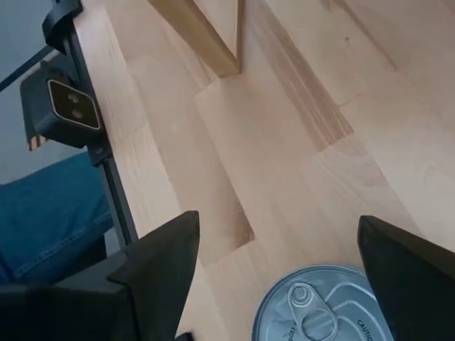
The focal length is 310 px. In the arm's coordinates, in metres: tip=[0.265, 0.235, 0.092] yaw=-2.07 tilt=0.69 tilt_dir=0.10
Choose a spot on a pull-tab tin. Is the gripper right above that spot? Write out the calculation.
Pull-tab tin: at (322, 305)
Spot straight below the gripper: (333, 228)
Gap right in the picture ≈ -0.001 m
Gap up in the picture ≈ -0.040 m
Picture right, in the arm's axes = (cos(yaw), sin(yaw)) = (cos(-2.07), sin(-2.07)) = (-0.479, -0.878)
Picture up, in the arm's axes = (-sin(yaw), cos(yaw)) = (0.878, -0.479)
Move = gap right × picture right + gap up × picture up = -0.001 × (-0.479, -0.878) + (-0.040) × (0.878, -0.479) = (-0.035, 0.020) m
Goal = tip + move = (0.265, 0.235) + (-0.035, 0.020) = (0.230, 0.255) m
Length of the move = √((-0.035)² + 0.020²) = 0.040 m
Lined up (within 0.02 m)? 0.040 ≥ 0.02, so no
